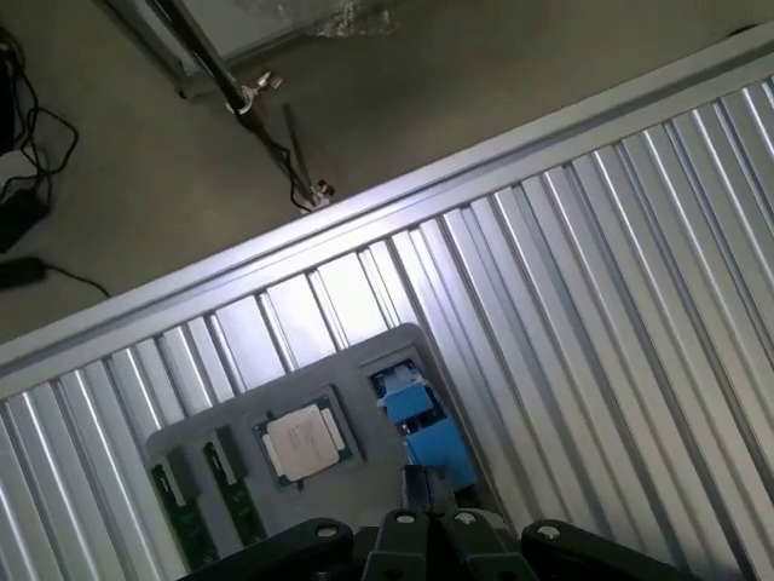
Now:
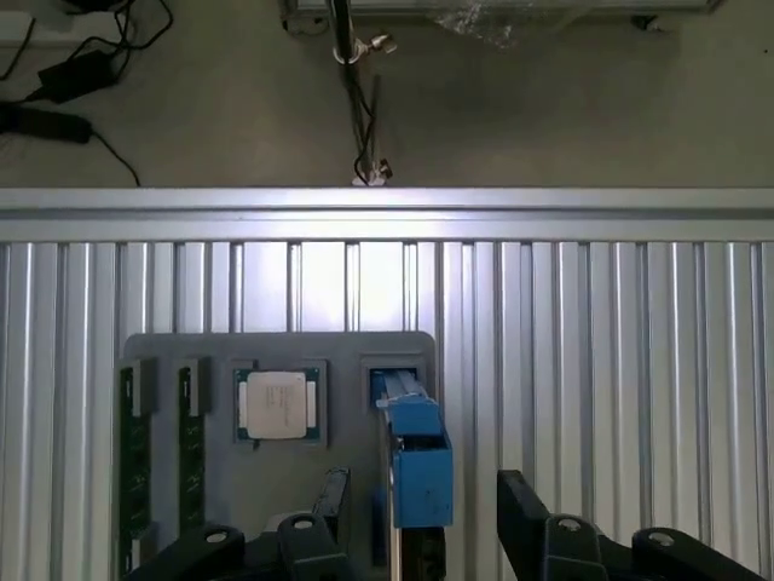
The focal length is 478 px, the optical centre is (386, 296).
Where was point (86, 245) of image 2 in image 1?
[75, 372]
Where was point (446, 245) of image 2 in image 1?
[395, 237]
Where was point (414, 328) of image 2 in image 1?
[397, 323]
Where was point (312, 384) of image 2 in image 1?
[327, 411]
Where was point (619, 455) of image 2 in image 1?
[626, 359]
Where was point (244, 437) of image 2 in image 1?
[287, 483]
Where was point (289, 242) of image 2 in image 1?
[255, 294]
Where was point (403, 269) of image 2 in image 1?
[366, 275]
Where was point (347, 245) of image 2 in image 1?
[308, 274]
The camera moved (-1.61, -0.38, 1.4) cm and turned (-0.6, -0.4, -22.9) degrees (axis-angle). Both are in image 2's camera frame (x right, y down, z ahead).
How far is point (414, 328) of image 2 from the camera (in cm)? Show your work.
In image 1: (397, 323)
Lens distortion: small
Without the rotation = (397, 323) rotated by (0.6, 0.4, 22.9) degrees = (390, 321)
Parallax in x = 390 − 414 = -24 px
Pixels from centre = 390 − 386 = 4 px
Depth = (focal length × move right − pixels from centre × move ahead) / parallax = (478 × (-1.61) − 4 × 1.4) / (-24) = (-769.58 − 5.6) / (-24) = -775.18 / (-24) = 32.3 cm
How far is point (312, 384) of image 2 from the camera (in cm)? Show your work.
In image 1: (327, 411)
Lens distortion: small
Without the rotation = (327, 411) rotated by (0.6, 0.4, 22.9) degrees = (291, 374)
Parallax in x = 291 − 312 = -21 px
Pixels from centre = 291 − 386 = -95 px
Depth = (focal length × move right − pixels from centre × move ahead) / parallax = (478 × (-1.61) − (-95) × 1.4) / (-21) = (-769.58 − (-133)) / (-21) = -636.58 / (-21) = 30.3 cm
